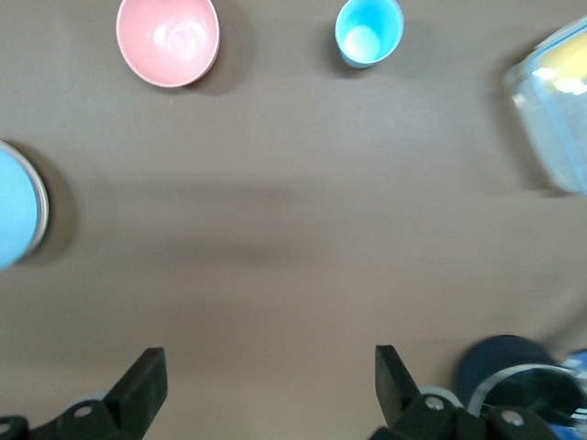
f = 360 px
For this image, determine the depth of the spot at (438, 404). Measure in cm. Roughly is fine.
About 10 cm from the camera.
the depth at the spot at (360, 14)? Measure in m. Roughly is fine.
Maybe 0.45 m.
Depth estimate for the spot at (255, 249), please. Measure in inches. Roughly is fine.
Depth: 22 in.
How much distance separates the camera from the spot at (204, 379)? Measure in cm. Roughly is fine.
The depth is 61 cm.
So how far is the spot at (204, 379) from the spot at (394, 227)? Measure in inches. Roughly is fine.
That's roughly 16 in.
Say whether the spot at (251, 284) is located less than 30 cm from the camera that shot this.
No.
